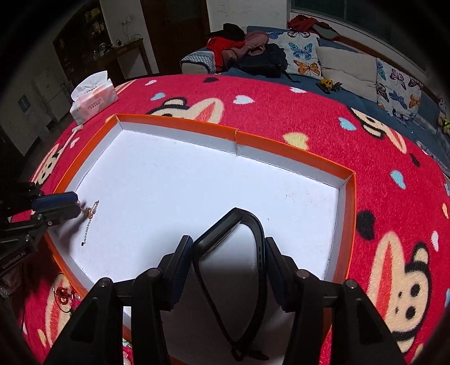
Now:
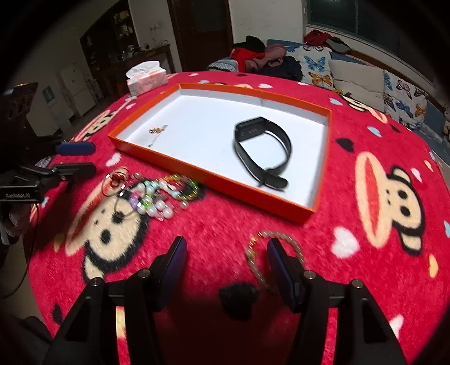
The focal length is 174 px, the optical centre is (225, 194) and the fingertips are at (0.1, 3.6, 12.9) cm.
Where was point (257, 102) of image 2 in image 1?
[229, 148]
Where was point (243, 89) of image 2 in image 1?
[207, 125]
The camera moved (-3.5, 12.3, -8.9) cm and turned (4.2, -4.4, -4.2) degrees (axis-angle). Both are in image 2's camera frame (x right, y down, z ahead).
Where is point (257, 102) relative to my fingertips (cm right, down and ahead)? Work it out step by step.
Same point in image 1: (229, 148)
Lens distortion: too large to triangulate
Depth ≈ 26.3 cm
Right of the camera ≈ 5.4 cm
Down from the camera ≈ -15.7 cm
Offset = (right, down, depth) − fingertips = (5.4, -15.7, 26.3) − (0.1, 3.6, 12.9) = (5.3, -19.3, 13.4) cm
Between the fingers? no
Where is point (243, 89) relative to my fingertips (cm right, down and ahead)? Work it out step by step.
Same point in image 1: (207, 125)
Lens distortion: too large to triangulate
Depth ≈ 25.8 cm
Right of the camera ≈ 3.1 cm
Down from the camera ≈ -18.0 cm
Offset = (right, down, depth) − fingertips = (3.1, -18.0, 25.8) − (0.1, 3.6, 12.9) = (3.0, -21.6, 12.9) cm
Between the fingers? no
